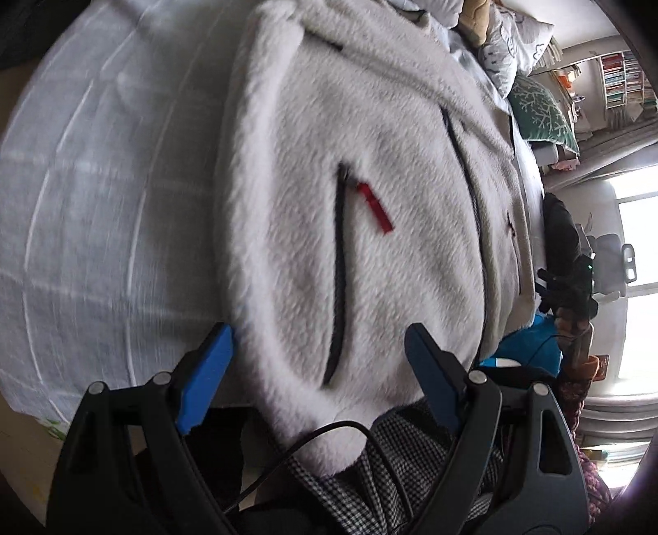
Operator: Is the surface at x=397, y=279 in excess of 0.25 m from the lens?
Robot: No.
